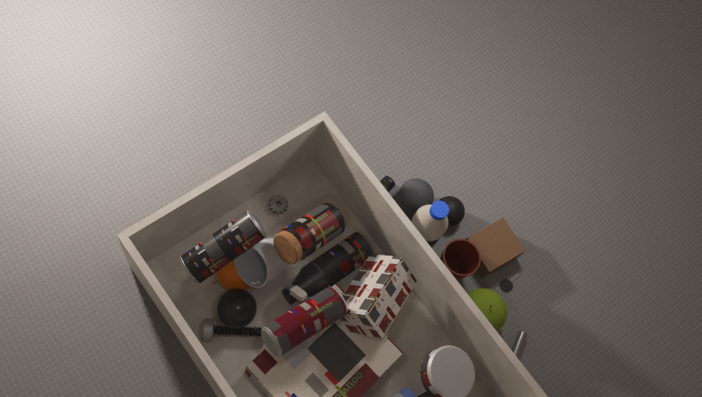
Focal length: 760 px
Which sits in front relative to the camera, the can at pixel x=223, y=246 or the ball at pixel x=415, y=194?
The can

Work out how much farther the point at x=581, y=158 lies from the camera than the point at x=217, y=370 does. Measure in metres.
0.43 meters

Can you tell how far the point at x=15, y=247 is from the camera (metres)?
1.30 meters

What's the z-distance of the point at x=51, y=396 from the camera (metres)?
1.22 meters

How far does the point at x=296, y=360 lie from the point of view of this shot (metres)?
1.24 meters

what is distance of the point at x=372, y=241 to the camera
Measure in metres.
1.40 meters

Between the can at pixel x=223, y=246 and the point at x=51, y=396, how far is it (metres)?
0.38 meters

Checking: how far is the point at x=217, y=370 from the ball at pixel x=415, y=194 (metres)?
0.49 meters

